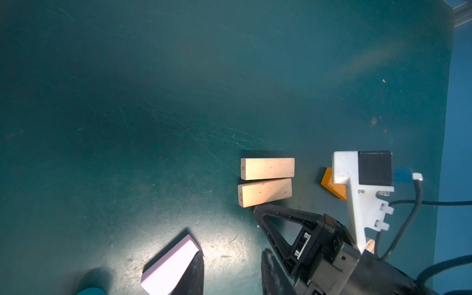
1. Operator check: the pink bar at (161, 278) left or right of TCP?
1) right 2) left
2
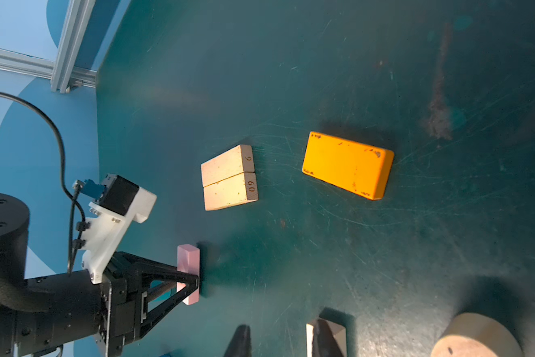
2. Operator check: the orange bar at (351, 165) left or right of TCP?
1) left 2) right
2
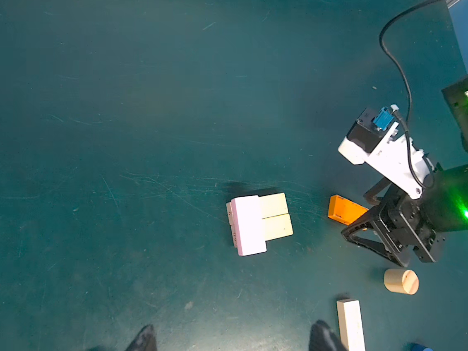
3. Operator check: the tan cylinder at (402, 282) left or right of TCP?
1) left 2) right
2
